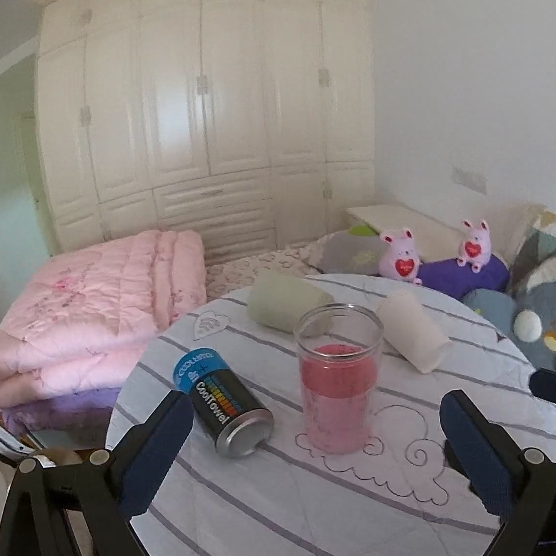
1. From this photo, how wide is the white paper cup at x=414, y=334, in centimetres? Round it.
6 centimetres
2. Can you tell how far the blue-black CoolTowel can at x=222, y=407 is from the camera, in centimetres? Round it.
24 centimetres
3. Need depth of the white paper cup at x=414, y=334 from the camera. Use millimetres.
331 millimetres
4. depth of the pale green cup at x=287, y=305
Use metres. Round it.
0.38 metres
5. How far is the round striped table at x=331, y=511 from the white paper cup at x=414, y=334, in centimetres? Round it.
21 centimetres
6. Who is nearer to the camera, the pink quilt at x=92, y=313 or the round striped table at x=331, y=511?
the round striped table
